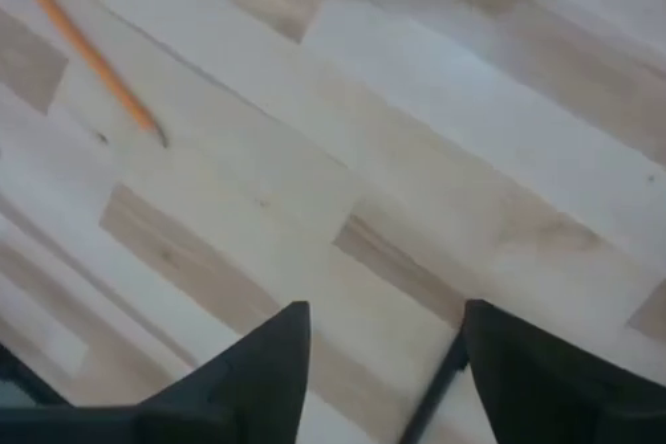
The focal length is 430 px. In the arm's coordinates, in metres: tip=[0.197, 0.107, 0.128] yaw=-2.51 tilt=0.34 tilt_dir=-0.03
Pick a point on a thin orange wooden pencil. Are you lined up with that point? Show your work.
Thin orange wooden pencil: pixel (69, 31)
Where the gripper would land: (431, 237)
Error right in the image ≈ -0.246 m
Error up in the image ≈ 0.130 m
Image right, in the arm's axes = (cos(yaw), sin(yaw)) = (cos(-2.51), sin(-2.51)) = (-0.807, -0.590)
Image up, in the arm's axes = (-sin(yaw), cos(yaw)) = (0.590, -0.807)
Move = error right × image right + error up × image up = -0.246 × (-0.807, -0.590) + 0.130 × (0.590, -0.807) = (0.275, 0.040) m
Goal = tip + move = (0.197, 0.107) + (0.275, 0.040) = (0.472, 0.147) m
Distance to move = √(0.275² + 0.040²) = 0.278 m
Lined up (within 0.02 m)? 0.278 ≥ 0.02, so no
